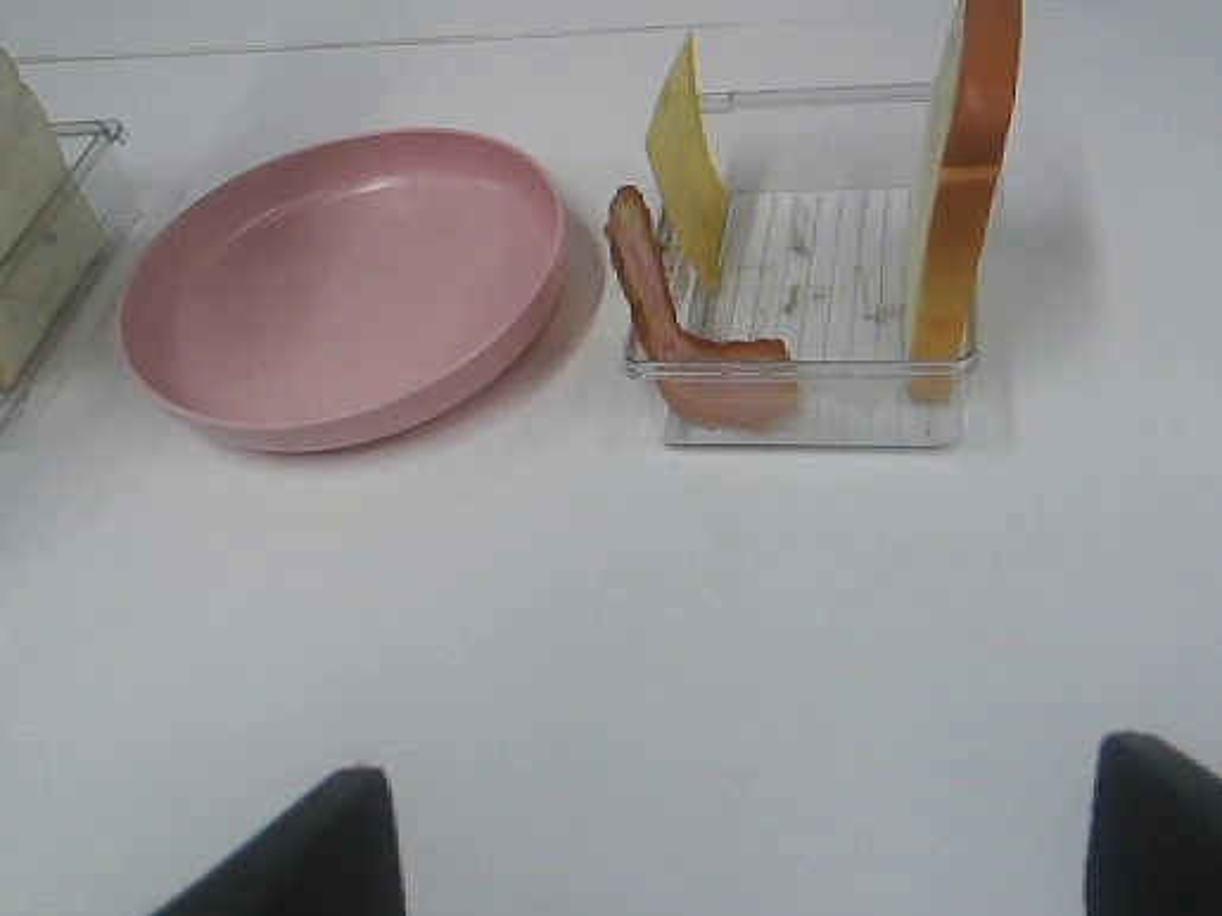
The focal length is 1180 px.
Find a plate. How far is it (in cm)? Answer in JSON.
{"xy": [345, 285], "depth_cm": 56.9}
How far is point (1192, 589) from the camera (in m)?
0.41
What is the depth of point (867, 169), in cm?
57.8
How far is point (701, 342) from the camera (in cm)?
46.9
